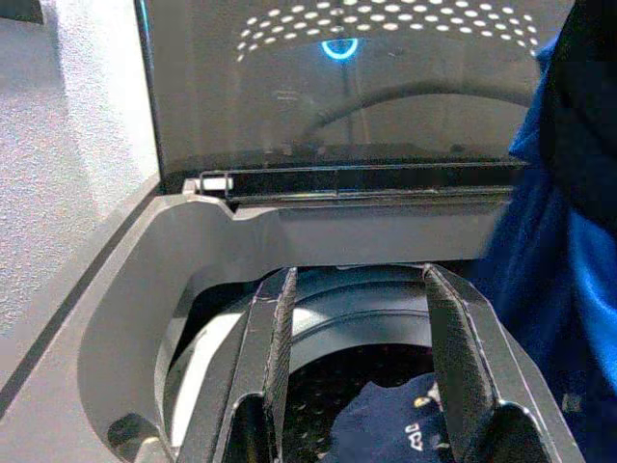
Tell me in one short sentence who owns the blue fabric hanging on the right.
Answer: The photo can't show who owns the blue fabric.
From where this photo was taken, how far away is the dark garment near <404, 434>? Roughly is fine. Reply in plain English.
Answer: About 0.32 metres from the camera.
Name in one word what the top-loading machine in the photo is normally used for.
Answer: Washing
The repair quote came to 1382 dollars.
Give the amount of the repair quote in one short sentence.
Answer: The repair quote was 1382 dollars.
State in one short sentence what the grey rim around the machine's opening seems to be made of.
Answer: The grey rim seems to be made of plastic.
